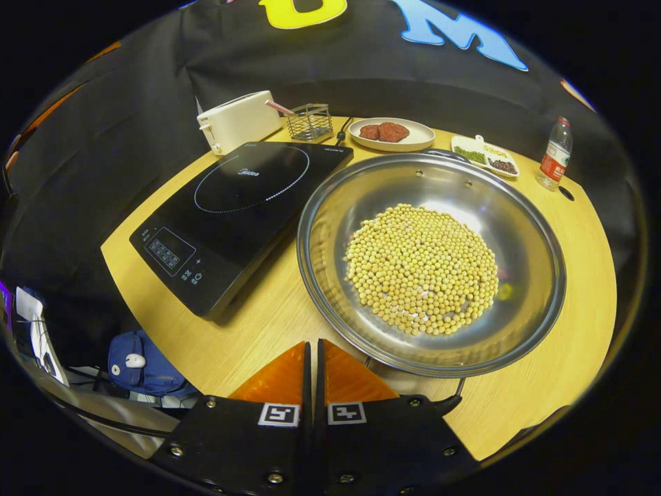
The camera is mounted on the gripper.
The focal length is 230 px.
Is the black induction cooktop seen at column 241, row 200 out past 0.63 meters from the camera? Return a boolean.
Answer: false
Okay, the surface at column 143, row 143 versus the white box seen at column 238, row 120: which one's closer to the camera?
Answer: Out of the surface at column 143, row 143 and the white box seen at column 238, row 120, closest to the camera is the white box seen at column 238, row 120.
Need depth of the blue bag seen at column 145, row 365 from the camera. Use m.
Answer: The camera depth at the blue bag seen at column 145, row 365 is 0.425 meters.
